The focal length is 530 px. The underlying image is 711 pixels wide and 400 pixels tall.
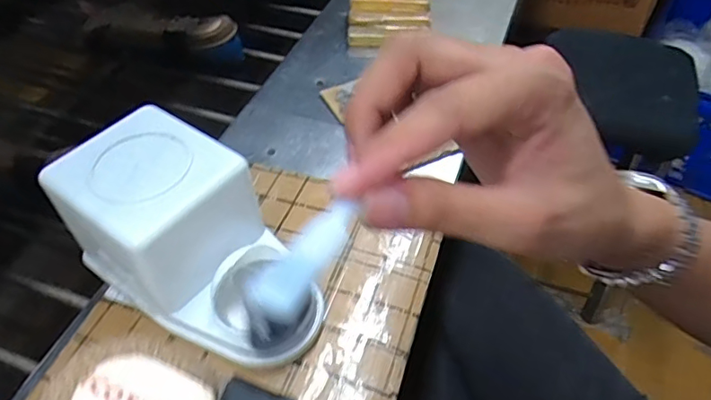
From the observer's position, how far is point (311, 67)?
613mm

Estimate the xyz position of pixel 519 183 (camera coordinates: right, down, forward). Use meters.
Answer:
(0.058, -0.006, 0.186)

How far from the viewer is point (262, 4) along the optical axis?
790mm

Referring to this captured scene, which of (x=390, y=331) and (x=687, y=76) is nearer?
(x=390, y=331)

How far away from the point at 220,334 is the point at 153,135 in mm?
145

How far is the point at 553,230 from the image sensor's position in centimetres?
18.1

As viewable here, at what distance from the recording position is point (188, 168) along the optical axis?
0.348m

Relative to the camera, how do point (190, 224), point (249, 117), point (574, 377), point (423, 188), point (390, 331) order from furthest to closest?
point (249, 117) > point (574, 377) > point (390, 331) > point (190, 224) > point (423, 188)

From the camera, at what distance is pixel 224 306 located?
36.4 cm

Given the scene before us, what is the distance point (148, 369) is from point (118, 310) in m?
0.239

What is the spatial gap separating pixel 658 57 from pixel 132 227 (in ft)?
3.118

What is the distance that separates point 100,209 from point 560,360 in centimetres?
41.5

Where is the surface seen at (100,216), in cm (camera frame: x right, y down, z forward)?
(-15.4, 1.0, 32.0)

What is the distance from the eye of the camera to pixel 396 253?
0.425 meters

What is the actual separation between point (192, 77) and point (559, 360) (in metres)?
0.535

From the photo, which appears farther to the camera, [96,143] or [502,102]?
[96,143]

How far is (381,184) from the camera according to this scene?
0.164 meters

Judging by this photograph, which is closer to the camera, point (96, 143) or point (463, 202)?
point (463, 202)

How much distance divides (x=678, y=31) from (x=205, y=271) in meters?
1.894

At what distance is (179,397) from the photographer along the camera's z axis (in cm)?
17.5

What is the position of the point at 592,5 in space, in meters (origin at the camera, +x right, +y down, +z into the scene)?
(0.584, -0.480, 1.303)

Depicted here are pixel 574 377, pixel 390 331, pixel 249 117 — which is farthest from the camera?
pixel 249 117

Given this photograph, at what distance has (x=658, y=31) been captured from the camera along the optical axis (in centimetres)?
169.6
